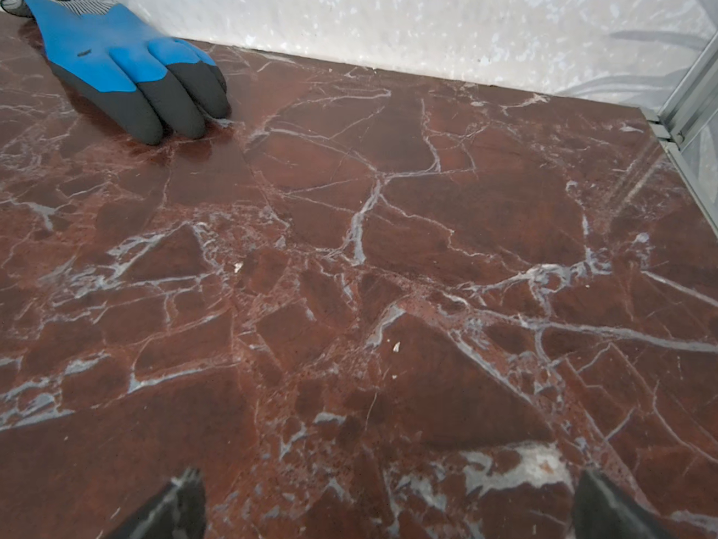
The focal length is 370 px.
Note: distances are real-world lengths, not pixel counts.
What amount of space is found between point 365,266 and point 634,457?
172 millimetres

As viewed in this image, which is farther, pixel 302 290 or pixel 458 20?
pixel 458 20

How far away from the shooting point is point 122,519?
6.10 inches

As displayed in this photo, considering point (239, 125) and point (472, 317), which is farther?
point (239, 125)

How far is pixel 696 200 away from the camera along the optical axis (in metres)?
0.293

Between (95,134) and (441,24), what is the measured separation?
322 mm

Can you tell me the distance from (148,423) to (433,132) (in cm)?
27.7

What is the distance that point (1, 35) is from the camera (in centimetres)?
35.0

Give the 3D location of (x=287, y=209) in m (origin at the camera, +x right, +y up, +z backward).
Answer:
(-0.047, 0.037, -0.255)

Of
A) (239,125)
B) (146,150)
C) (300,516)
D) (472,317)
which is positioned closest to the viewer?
(300,516)

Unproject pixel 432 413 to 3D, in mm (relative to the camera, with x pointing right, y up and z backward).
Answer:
(37, -68, -184)

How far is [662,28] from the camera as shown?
1.149 feet

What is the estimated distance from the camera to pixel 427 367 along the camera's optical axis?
0.647 ft

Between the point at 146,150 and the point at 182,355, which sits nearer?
the point at 182,355

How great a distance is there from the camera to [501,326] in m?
0.214

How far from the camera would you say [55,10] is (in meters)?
0.323

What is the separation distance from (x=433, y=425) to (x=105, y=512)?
14.2 cm

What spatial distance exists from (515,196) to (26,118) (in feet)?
1.197

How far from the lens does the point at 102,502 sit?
0.158 m

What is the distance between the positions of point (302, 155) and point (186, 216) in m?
0.093

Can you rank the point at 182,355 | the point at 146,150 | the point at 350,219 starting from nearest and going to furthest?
the point at 182,355, the point at 350,219, the point at 146,150

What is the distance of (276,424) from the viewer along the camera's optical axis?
0.583ft

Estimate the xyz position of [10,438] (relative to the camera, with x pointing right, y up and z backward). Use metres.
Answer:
(-0.148, -0.068, -0.170)
